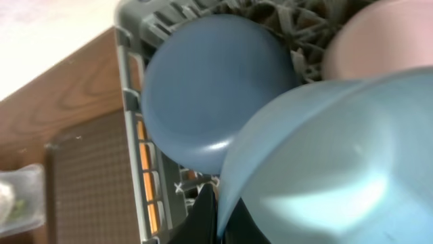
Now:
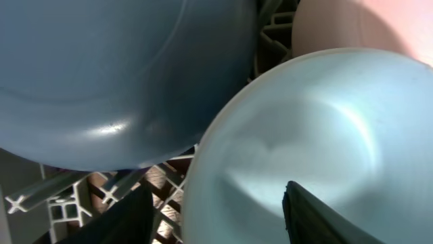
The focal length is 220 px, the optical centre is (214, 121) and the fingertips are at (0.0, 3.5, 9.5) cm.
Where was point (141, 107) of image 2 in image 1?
[226, 136]
